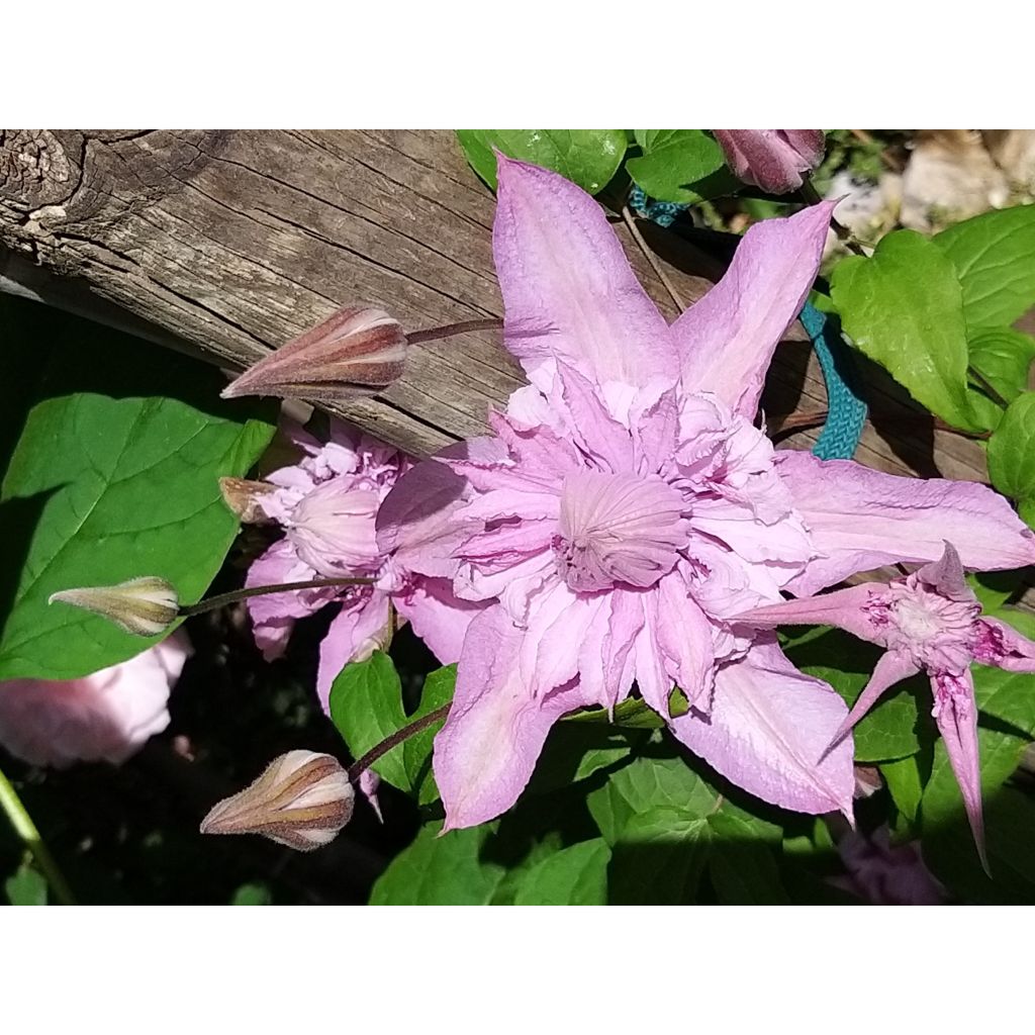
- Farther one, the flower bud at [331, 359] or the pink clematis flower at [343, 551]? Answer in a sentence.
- The pink clematis flower sits farther back.
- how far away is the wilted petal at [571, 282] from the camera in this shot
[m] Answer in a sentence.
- I'd estimate 0.345 meters.
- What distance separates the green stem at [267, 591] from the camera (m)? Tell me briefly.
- Roughly 0.385 meters.
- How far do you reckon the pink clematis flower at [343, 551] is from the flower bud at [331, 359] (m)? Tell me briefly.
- approx 0.091 meters
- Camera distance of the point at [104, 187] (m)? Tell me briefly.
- Looks like 0.344 meters.
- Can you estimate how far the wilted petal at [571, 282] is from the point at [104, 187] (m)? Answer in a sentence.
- That's roughly 0.101 meters.
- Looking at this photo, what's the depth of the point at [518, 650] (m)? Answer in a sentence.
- I'd say 0.352 meters.
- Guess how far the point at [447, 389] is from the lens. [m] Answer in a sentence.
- The point at [447, 389] sits about 0.387 meters away.
